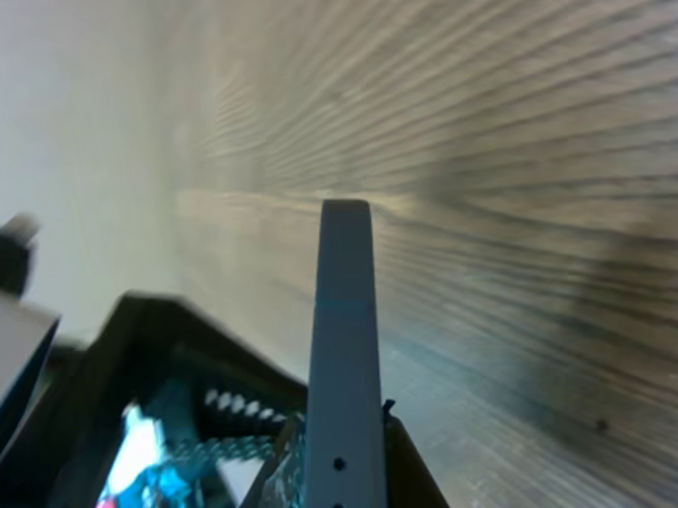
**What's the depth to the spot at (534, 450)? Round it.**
~19 cm

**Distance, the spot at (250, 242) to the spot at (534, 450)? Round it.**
~35 cm

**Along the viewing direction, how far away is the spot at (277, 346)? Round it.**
~45 cm

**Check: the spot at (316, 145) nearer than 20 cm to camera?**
Nope

